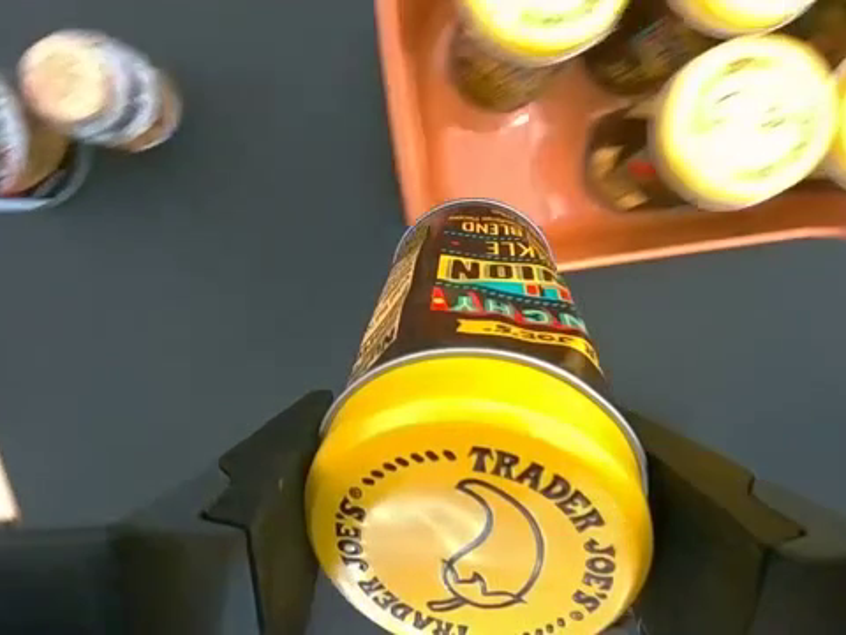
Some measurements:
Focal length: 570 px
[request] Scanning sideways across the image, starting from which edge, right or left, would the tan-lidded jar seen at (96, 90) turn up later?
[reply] right
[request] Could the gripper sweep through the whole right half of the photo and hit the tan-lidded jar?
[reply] no
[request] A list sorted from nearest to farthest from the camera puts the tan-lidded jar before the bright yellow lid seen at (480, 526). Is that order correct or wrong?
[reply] wrong
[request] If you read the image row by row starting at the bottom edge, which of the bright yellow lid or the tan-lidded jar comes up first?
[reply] the bright yellow lid
